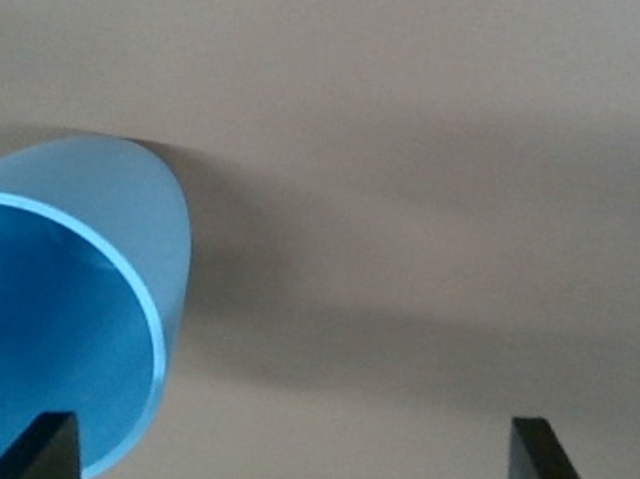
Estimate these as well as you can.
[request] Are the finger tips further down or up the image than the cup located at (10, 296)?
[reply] down
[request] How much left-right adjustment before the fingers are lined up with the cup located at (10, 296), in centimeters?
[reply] left 9.7
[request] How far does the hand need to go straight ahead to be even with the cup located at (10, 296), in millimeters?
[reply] 72
